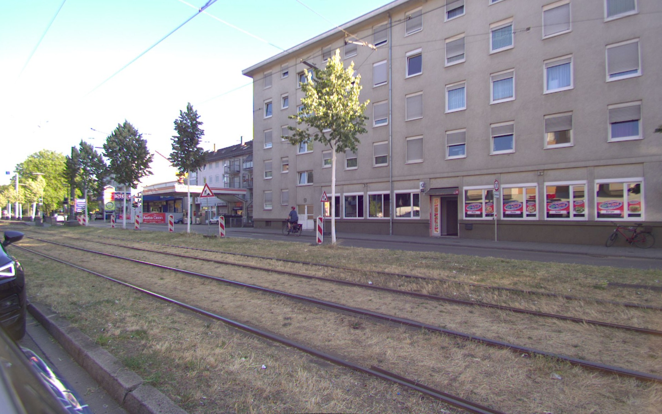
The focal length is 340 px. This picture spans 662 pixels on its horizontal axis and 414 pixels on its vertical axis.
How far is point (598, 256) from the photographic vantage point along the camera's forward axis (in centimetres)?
1315

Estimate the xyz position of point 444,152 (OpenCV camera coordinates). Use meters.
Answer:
(7.09, -3.09, 20.50)

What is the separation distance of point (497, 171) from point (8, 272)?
19.7 metres

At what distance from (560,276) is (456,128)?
1445cm

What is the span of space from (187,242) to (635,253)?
62.1 ft

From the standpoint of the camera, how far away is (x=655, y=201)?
14.6 m

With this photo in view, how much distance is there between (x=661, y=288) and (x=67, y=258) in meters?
15.3

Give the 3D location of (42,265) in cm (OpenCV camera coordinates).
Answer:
(-761, 155, 925)

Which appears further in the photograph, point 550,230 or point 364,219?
point 364,219

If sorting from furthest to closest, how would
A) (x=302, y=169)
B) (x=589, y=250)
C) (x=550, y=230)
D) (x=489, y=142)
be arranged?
(x=302, y=169), (x=489, y=142), (x=550, y=230), (x=589, y=250)

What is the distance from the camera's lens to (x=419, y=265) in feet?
29.1

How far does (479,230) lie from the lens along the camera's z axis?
1920 centimetres

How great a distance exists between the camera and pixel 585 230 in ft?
52.9

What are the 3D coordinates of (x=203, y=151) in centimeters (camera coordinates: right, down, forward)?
(-746, -319, 2090)

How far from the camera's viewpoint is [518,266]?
820cm

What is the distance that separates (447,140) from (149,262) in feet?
55.6

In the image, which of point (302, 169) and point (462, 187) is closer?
point (462, 187)

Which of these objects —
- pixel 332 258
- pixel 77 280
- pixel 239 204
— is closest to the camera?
pixel 77 280

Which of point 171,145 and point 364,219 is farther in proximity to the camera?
point 364,219

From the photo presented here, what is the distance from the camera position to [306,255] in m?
11.3

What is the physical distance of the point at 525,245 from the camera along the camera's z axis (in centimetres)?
1592

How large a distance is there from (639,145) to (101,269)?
20.7 m

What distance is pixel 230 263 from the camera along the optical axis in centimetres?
991
